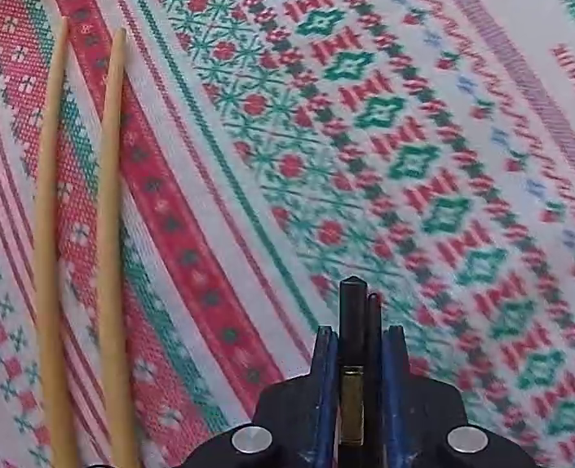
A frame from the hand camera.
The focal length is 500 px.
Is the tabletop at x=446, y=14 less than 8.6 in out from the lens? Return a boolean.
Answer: True
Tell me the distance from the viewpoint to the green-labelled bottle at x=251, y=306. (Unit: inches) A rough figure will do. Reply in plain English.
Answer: I can't see the green-labelled bottle here.
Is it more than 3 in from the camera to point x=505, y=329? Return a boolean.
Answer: True
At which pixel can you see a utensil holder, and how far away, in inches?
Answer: I can't spot any utensil holder.
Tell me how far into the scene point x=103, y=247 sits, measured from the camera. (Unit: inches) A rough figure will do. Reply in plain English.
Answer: I'd estimate 5 in.
